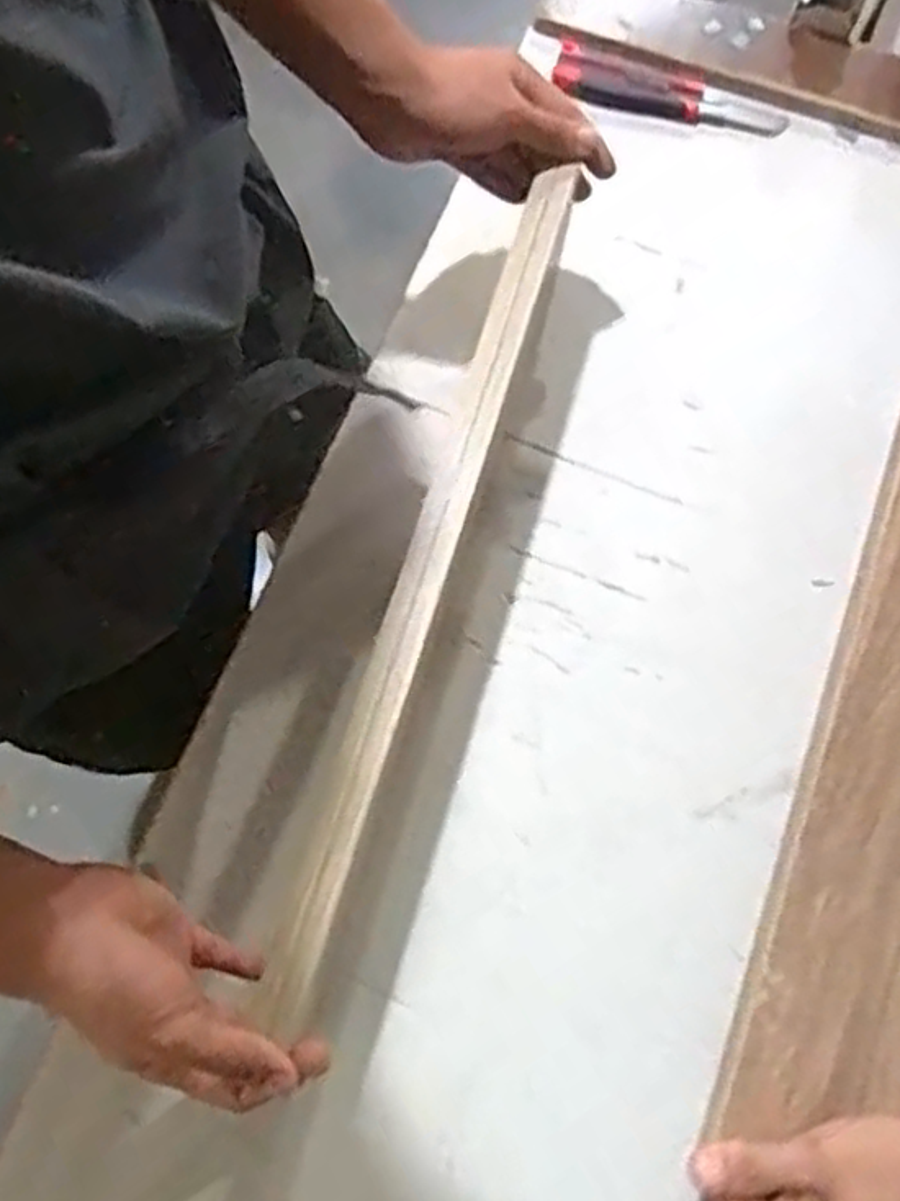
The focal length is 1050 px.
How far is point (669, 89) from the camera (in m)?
0.82
